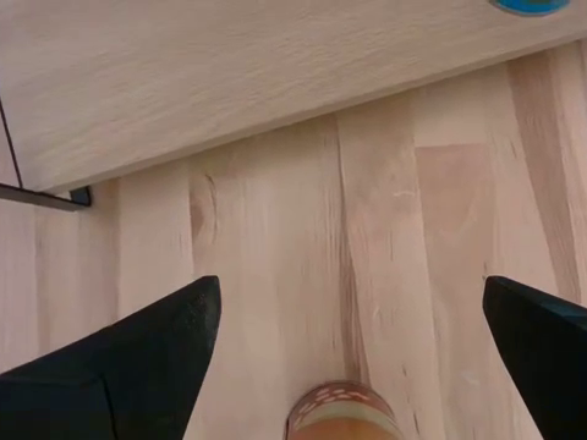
Q1. Fingertips to the tan-sided can at (x=343, y=419), what's the distance? Use cm.
A1. Around 10.9 centimetres to the tan-sided can at (x=343, y=419).

